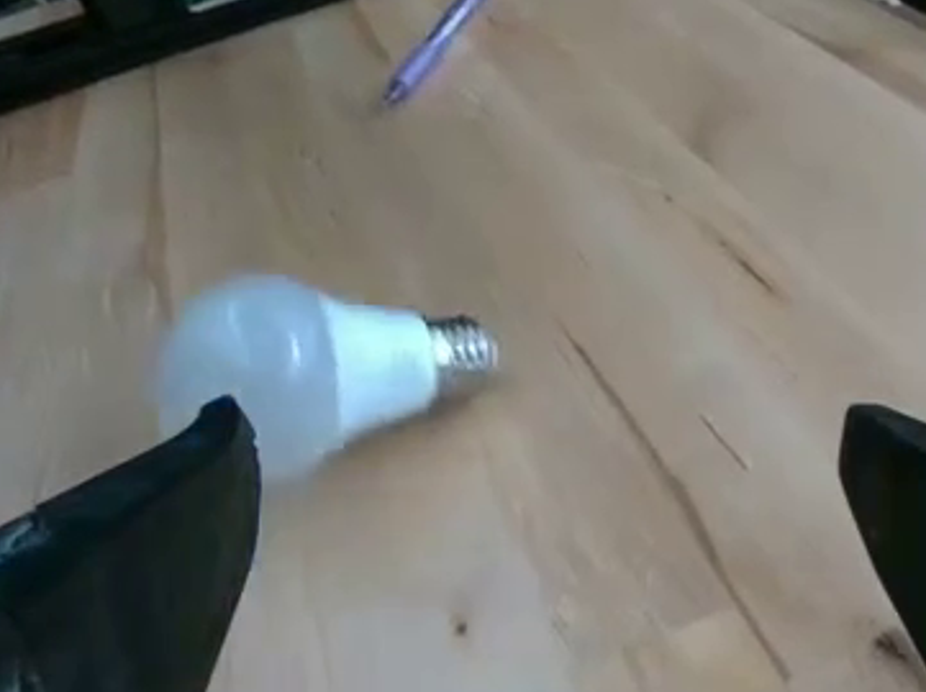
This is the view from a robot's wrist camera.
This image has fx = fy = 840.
Could you work out how far sideways the hand has to go to line up with the lightbulb @ <319, 362>? (in mm)
=> 52 to the left
Estimate the distance from the camera to the lightbulb @ <319, 362>. (in mm) Number only.
=> 219
